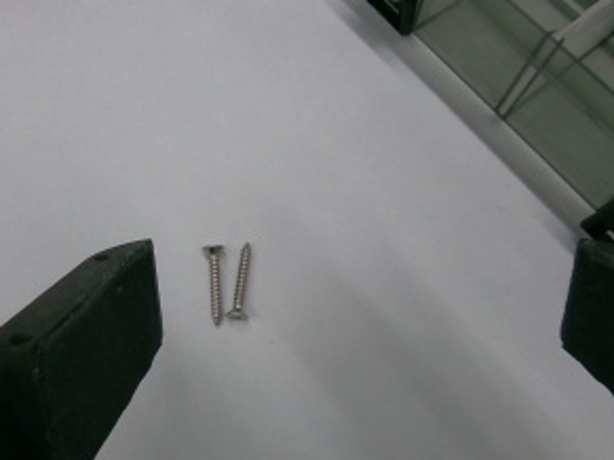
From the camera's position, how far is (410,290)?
0.143 metres

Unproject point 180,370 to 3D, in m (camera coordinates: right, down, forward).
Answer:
(-0.037, 0.041, 0.136)

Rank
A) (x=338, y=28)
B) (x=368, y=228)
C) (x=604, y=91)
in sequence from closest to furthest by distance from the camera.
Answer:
(x=604, y=91)
(x=368, y=228)
(x=338, y=28)

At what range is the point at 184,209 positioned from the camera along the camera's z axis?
15.1 centimetres

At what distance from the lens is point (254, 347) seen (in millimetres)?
137

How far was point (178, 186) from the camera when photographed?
15.4 centimetres

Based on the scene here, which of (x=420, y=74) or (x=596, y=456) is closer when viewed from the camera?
(x=596, y=456)

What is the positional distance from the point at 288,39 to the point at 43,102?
0.297ft

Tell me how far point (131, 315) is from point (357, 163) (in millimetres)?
96

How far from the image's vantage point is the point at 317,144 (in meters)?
0.159

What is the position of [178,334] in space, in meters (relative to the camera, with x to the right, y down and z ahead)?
(-0.038, 0.031, 0.139)

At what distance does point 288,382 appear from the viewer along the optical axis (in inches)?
5.29

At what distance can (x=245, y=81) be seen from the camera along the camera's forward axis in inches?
6.58

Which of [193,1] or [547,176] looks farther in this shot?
[193,1]

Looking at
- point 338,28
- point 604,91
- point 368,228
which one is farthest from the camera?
point 338,28

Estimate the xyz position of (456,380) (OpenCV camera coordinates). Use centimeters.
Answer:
(4.4, 4.5, 13.4)

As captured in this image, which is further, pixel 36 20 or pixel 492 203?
pixel 36 20

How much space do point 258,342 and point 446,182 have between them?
0.266 feet

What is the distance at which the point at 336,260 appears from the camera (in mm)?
146

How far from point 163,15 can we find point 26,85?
0.055 meters

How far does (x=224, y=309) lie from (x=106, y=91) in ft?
0.296

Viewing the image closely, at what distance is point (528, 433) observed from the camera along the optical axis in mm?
129

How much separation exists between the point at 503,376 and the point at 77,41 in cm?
18.7
